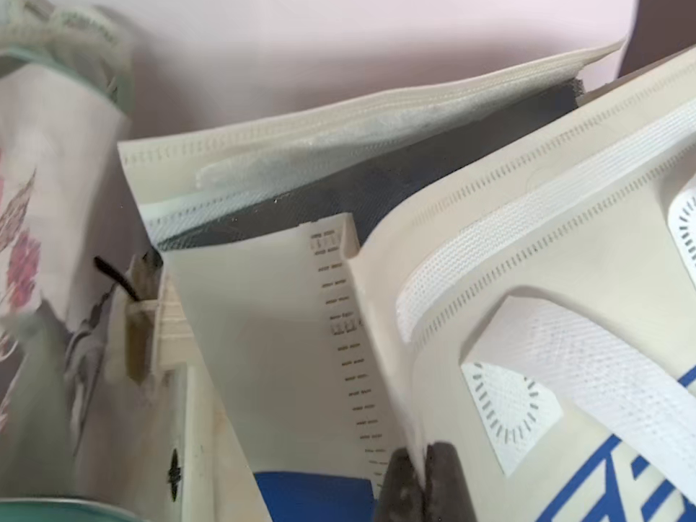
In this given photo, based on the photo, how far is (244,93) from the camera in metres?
0.289

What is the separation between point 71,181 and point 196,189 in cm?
8.4

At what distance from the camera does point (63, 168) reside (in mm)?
168

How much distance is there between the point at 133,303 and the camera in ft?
0.601

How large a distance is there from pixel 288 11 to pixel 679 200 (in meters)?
0.199

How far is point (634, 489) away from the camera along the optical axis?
12.7 cm

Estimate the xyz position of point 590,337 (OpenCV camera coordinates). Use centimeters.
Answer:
(6.3, 1.8, 12.0)

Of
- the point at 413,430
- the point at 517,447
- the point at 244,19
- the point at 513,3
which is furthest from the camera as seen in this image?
the point at 244,19

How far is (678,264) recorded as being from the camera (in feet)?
0.443

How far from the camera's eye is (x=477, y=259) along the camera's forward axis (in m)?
0.115

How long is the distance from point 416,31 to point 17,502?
229mm

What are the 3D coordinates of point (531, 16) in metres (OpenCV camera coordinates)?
(0.096, -0.120, 0.230)

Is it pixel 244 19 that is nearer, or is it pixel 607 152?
pixel 607 152

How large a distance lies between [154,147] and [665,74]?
14.7cm

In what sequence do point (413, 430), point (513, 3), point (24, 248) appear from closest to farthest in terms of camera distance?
point (413, 430)
point (24, 248)
point (513, 3)

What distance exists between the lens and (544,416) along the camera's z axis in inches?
4.71

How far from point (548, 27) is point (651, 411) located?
19.2cm

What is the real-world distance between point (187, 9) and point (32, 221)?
0.144 m

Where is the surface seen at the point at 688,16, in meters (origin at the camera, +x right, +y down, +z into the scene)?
(0.179, -0.120, 0.220)

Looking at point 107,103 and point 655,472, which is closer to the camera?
point 655,472

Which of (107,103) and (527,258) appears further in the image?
(107,103)

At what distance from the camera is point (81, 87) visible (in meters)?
0.185

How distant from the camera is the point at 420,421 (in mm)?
104
